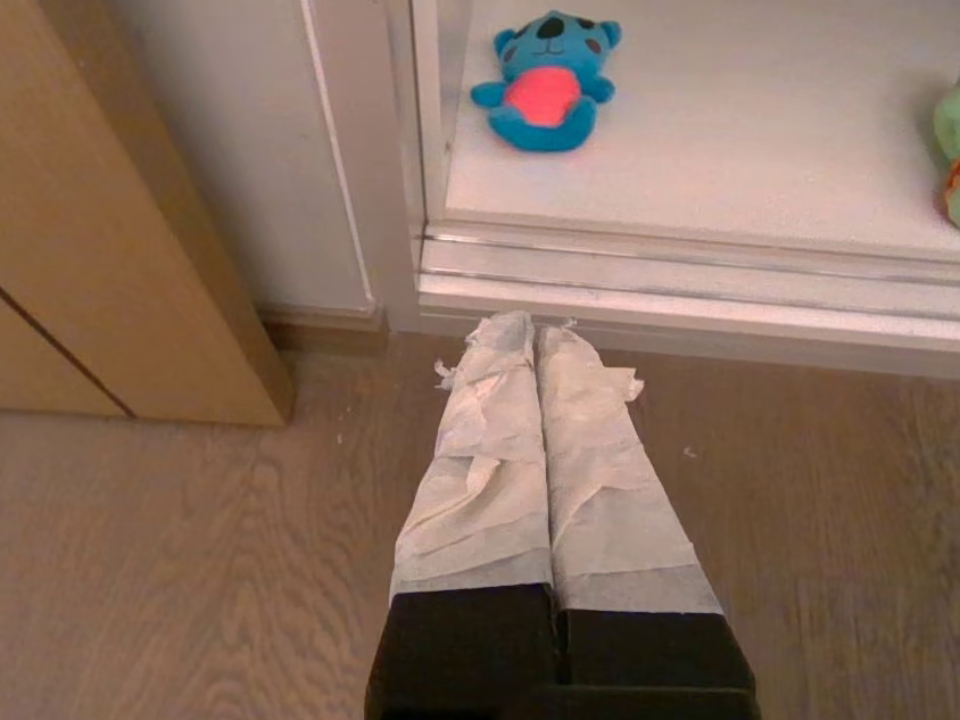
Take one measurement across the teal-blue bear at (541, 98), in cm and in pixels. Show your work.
True size ≈ 15.2 cm
Edges: (532, 149), (557, 11)
Size in the image = sqrt((557 - 532)^2 + (149 - 11)^2) = 140 px
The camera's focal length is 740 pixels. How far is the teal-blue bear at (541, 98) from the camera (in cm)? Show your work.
Depth = focal length * true size / size in the image = 740 * 15.2 / 140 = 80.3 cm
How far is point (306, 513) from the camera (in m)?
0.71
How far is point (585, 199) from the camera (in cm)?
76.7
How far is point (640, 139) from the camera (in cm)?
79.9
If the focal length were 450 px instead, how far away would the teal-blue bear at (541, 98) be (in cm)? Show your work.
Depth = focal length * true size / size in the image = 450 * 15.2 / 140 = 48.9 cm
